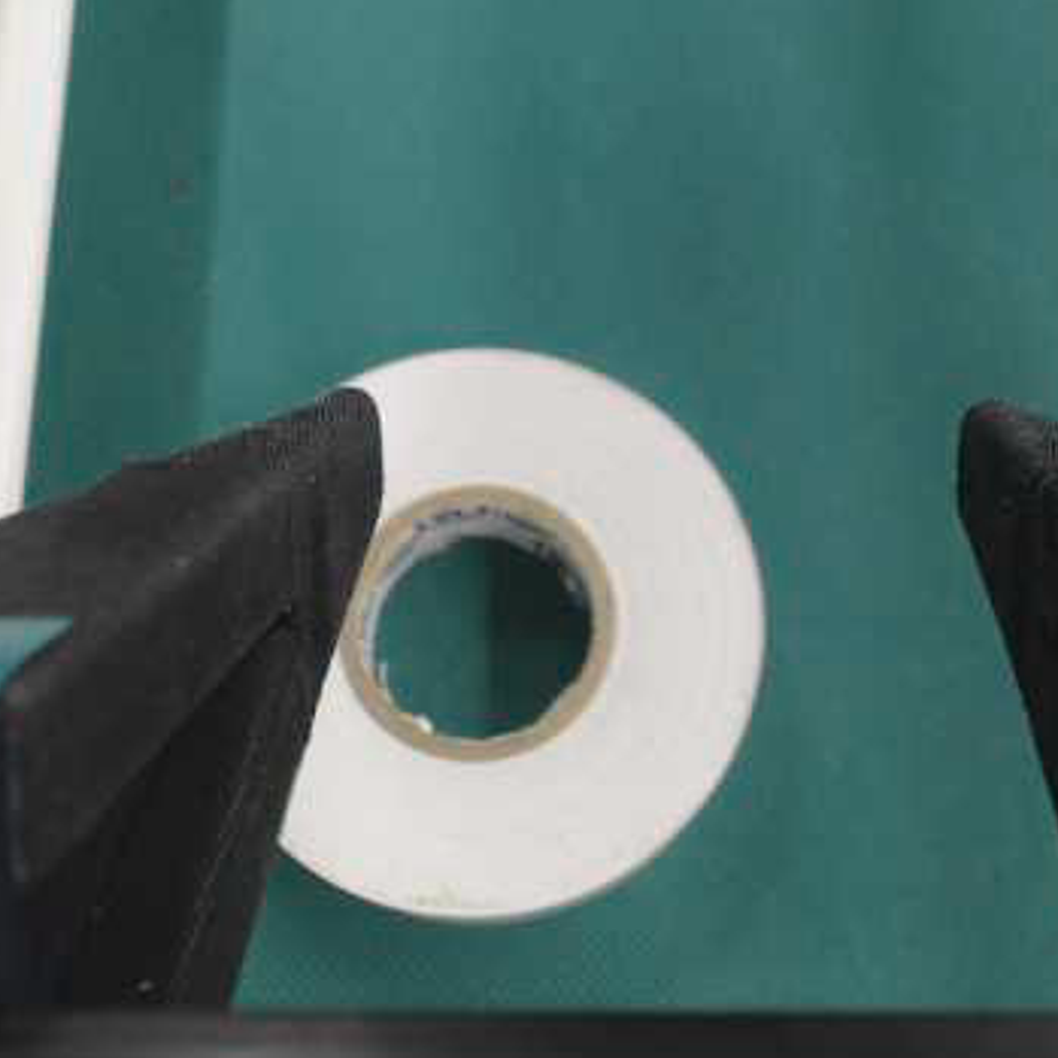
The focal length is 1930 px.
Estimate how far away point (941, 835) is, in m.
0.27
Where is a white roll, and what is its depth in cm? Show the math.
Location: (529, 450)
Opposite edges: (493, 918), (585, 371)
Span in the image = √((585 - 493)² + (918 - 371)²) = 555 px
Actual span ≈ 7.3 cm
Depth = focal length · actual span / span in the image = 1930 · 7.3 / 555 = 25.4 cm
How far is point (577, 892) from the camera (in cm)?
24.1
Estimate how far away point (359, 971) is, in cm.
25.5
